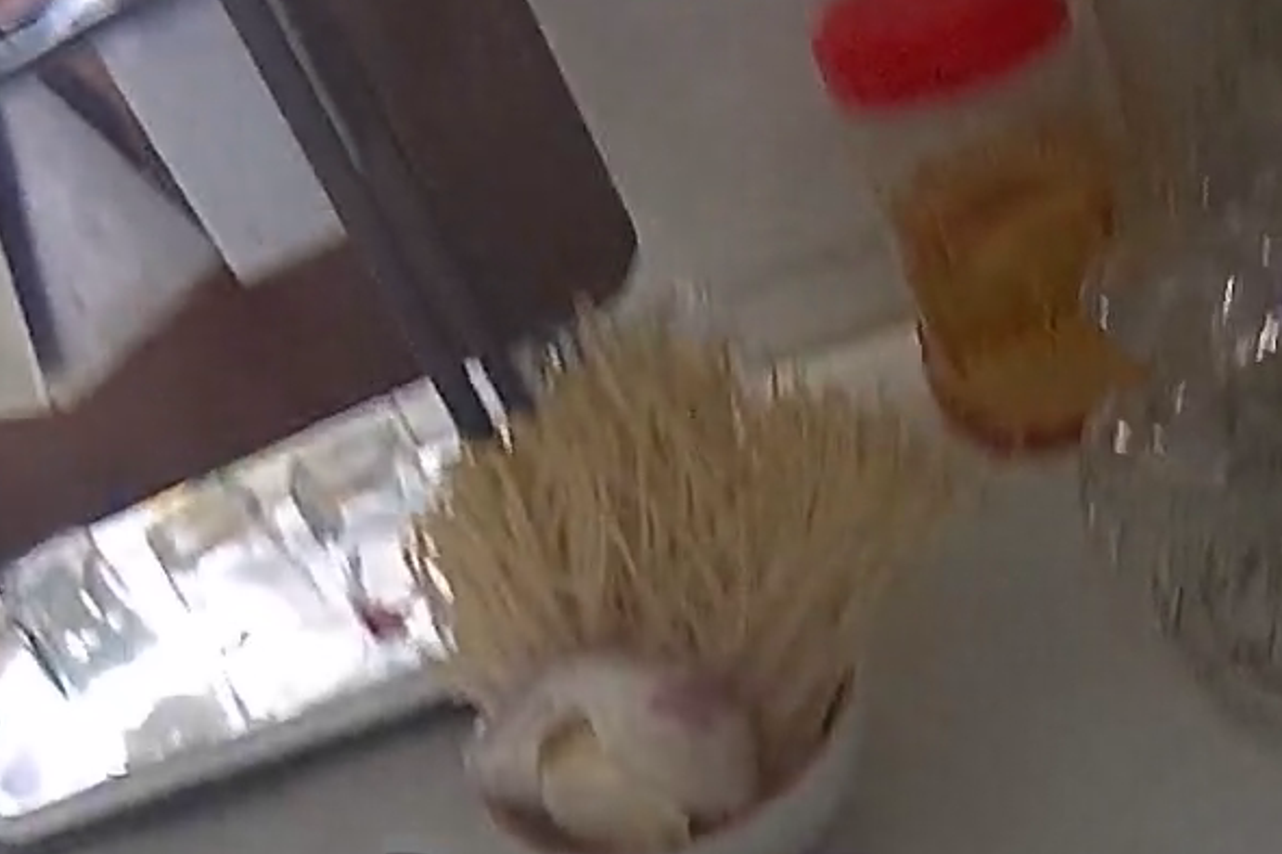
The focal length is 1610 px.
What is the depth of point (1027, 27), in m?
0.511
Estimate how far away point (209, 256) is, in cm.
50.5
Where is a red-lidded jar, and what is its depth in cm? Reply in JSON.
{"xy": [959, 66], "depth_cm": 51.1}
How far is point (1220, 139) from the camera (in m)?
0.450
